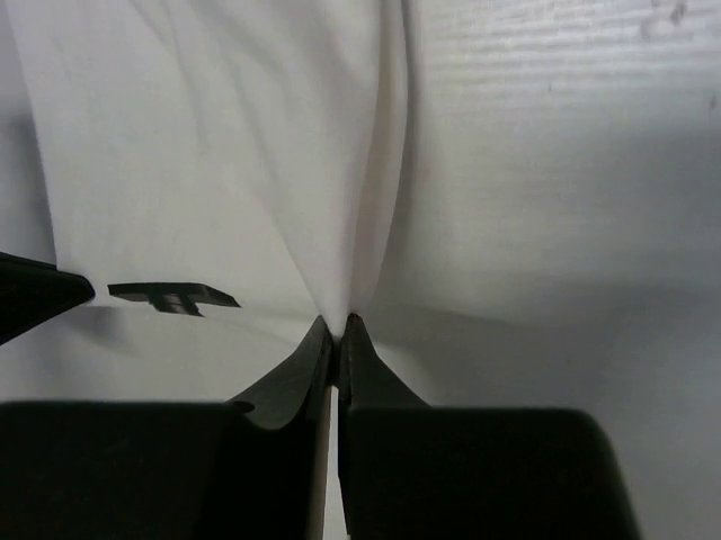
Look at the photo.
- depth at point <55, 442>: 3.2 cm
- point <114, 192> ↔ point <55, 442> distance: 23.4 cm
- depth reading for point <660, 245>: 11.8 cm
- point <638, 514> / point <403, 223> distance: 12.5 cm
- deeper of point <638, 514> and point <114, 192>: point <114, 192>
